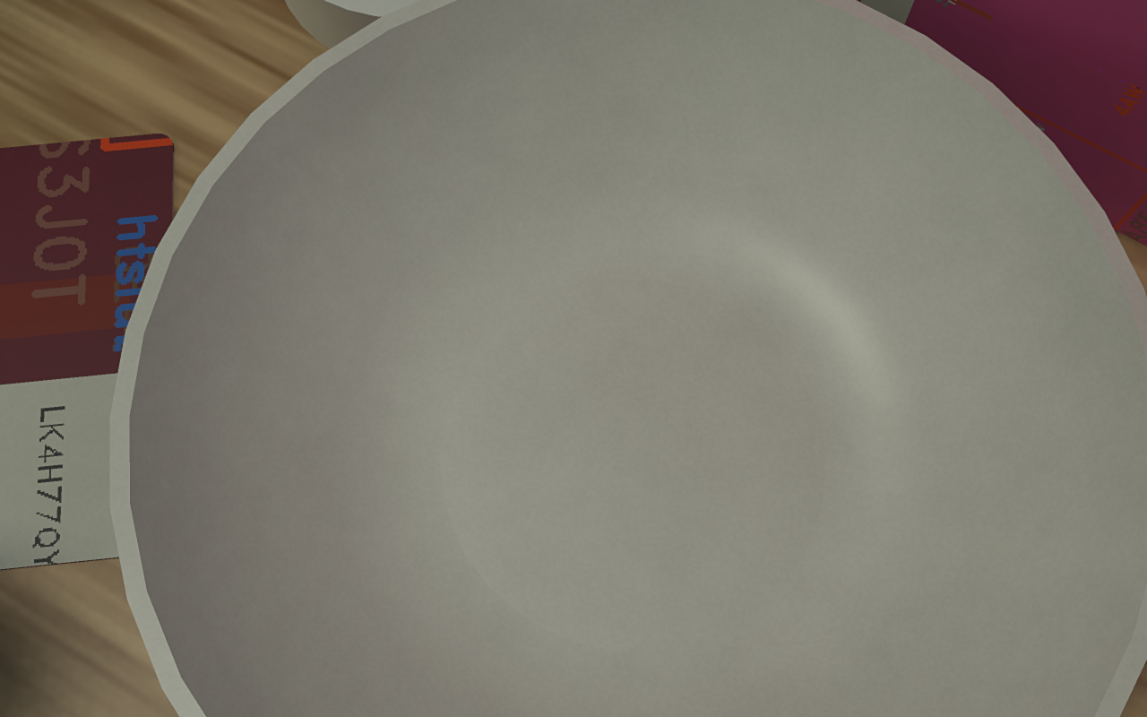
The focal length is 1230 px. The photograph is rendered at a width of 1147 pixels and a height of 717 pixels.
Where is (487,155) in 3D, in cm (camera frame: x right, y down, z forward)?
(-1.6, -3.8, 23.0)

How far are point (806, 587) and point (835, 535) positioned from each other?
1.1 cm

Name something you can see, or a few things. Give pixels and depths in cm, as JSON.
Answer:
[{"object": "bowl", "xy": [636, 384], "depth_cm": 22.6}]

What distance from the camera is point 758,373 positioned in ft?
0.745

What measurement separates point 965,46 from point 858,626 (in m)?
0.104

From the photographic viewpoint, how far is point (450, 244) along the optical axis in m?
0.231

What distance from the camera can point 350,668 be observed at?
0.198 metres

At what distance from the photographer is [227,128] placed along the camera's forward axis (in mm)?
250

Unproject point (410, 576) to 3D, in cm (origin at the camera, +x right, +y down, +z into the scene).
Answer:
(-2.8, 3.8, 21.4)

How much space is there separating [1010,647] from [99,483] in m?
0.160

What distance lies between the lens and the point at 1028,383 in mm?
208

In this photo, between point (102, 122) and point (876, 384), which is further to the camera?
point (102, 122)

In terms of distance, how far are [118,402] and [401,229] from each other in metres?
0.062

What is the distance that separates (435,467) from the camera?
0.221 meters

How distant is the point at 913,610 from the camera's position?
0.674 ft

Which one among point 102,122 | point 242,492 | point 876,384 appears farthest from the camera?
point 102,122

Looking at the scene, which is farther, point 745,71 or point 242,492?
point 745,71

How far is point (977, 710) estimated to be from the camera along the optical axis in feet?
0.616
